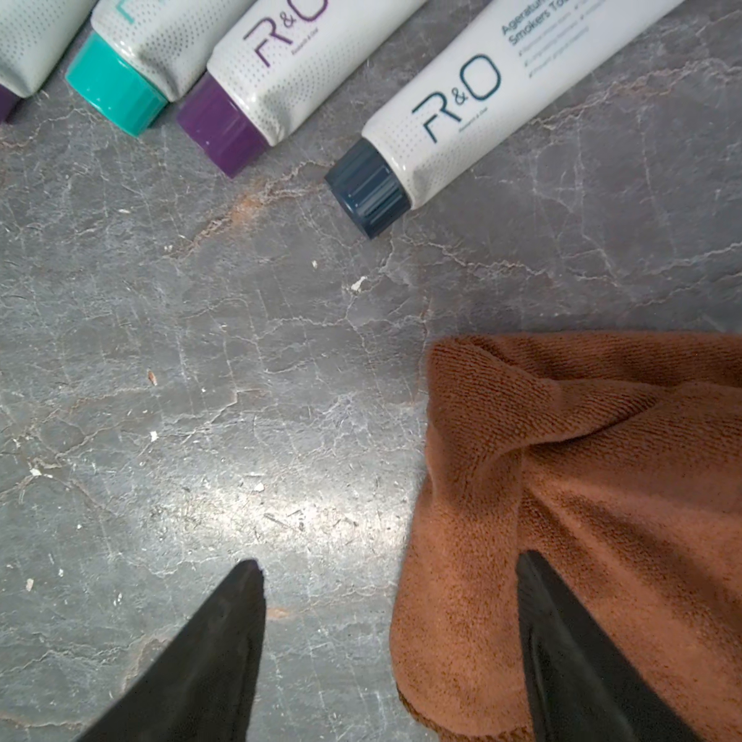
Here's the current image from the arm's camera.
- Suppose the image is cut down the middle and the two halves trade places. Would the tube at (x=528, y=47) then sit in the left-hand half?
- Yes.
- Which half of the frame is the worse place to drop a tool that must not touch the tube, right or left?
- Right.
